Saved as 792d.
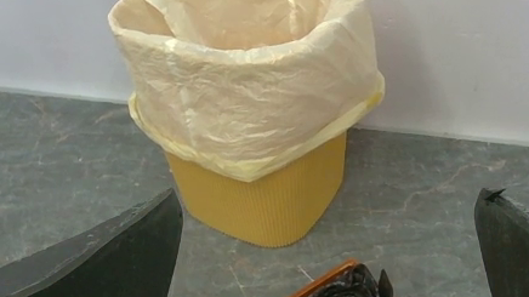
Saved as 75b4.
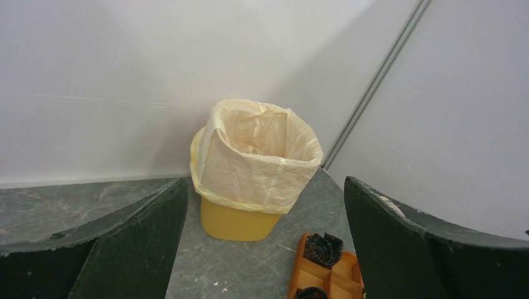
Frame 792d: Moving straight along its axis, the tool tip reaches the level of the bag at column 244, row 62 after 28 cm.
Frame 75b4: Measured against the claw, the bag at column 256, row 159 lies left.
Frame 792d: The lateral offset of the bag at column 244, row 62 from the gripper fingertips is 8 cm left.
